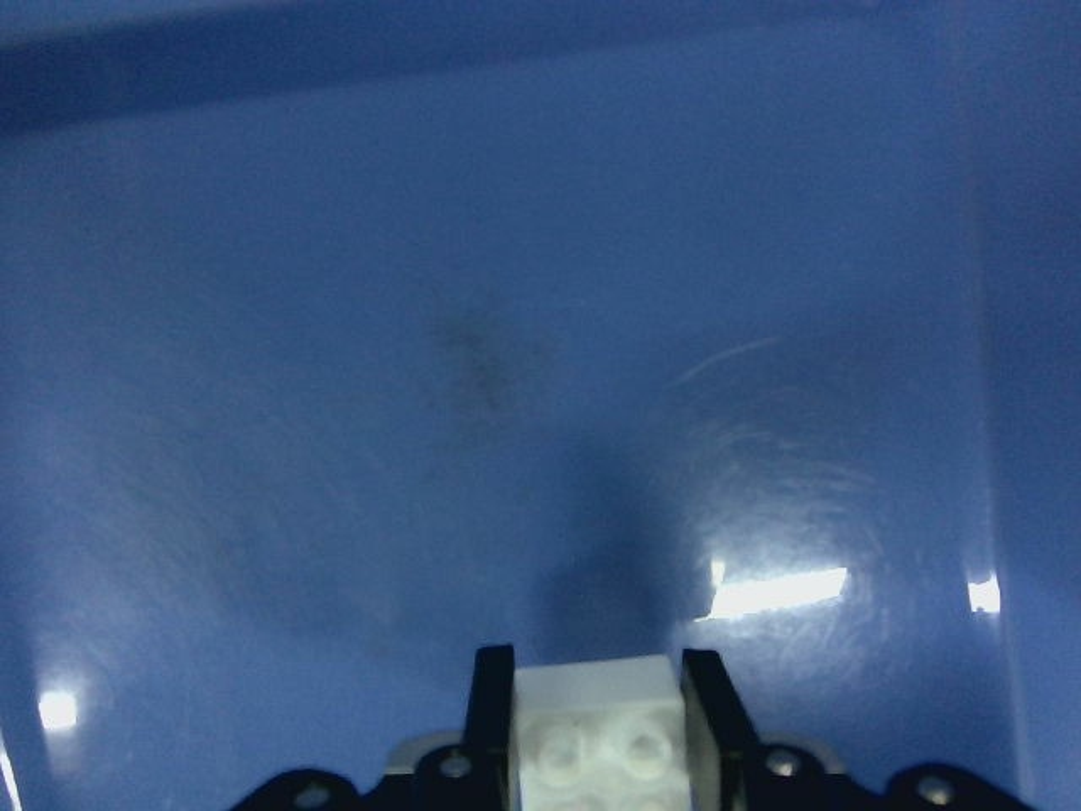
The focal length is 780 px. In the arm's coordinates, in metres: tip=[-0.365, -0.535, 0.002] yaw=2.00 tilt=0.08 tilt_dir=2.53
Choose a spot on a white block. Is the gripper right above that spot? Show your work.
White block: pixel (598, 725)
Where the gripper would land: (605, 689)
Gap right in the image ≈ -0.003 m
Gap up in the image ≈ 0.000 m
Image right, in the arm's axes = (cos(yaw), sin(yaw)) = (cos(2.00), sin(2.00)) = (-0.416, 0.909)
Image up, in the arm's axes = (-sin(yaw), cos(yaw)) = (-0.909, -0.416)
Move = gap right × image right + gap up × image up = -0.003 × (-0.416, 0.909) + 0.000 × (-0.909, -0.416) = (0.001, -0.003) m
New position = tip + move = (-0.365, -0.535) + (0.001, -0.003) = (-0.364, -0.538) m
Distance to move = √(0.001² + (-0.003)²) = 0.003 m
Lined up (within 0.02 m)? 0.003 < 0.02, so yes
